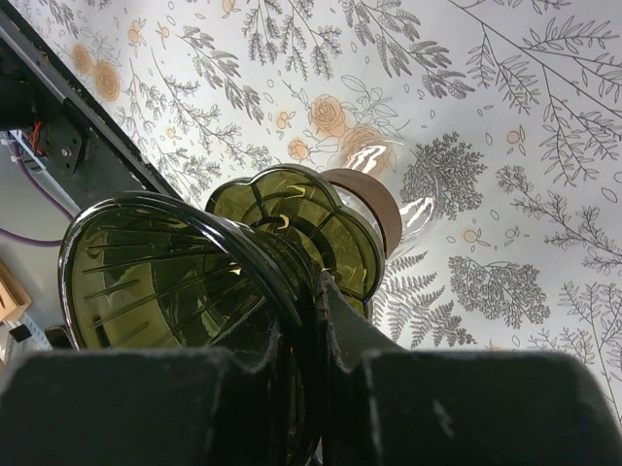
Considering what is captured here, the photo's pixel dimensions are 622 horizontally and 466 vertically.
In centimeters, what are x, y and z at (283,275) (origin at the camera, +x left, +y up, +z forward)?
(0.7, -1.1, 10.6)

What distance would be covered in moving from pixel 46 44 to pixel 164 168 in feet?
0.674

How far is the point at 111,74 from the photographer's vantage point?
15.21 inches

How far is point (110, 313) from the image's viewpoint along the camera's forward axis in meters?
0.148

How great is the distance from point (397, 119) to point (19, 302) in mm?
715

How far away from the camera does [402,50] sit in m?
0.251

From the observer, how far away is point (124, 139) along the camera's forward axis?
16.44 inches

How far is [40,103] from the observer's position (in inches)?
17.44

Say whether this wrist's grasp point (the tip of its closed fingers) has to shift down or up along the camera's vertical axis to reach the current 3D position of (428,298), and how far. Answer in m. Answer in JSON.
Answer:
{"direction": "down", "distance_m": 0.034}

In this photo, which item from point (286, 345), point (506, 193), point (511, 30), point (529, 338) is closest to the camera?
point (286, 345)

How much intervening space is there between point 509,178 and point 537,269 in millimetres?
67

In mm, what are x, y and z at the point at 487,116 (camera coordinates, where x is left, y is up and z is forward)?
(-113, 75, 241)

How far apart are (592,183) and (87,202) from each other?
0.513 m

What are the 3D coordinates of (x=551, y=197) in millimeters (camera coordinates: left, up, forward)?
(-154, 23, 239)

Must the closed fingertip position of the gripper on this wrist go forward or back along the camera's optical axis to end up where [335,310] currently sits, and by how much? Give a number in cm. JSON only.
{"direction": "back", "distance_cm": 4.8}

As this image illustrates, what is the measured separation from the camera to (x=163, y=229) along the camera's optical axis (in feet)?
0.484

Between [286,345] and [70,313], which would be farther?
[70,313]

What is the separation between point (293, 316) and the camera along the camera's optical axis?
95 millimetres

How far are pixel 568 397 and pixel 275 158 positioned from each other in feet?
1.018

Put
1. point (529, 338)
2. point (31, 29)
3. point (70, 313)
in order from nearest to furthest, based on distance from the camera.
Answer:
point (70, 313) < point (529, 338) < point (31, 29)

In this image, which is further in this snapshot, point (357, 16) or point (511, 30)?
point (357, 16)

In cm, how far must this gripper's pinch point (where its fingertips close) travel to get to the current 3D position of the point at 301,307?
4.7

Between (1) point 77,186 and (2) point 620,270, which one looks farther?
(1) point 77,186

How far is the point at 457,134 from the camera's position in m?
0.253

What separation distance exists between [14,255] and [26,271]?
0.034 metres

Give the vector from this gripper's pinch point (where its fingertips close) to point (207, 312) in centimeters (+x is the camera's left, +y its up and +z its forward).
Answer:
(4.4, -1.8, 2.4)

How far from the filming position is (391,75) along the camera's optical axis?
0.260 metres
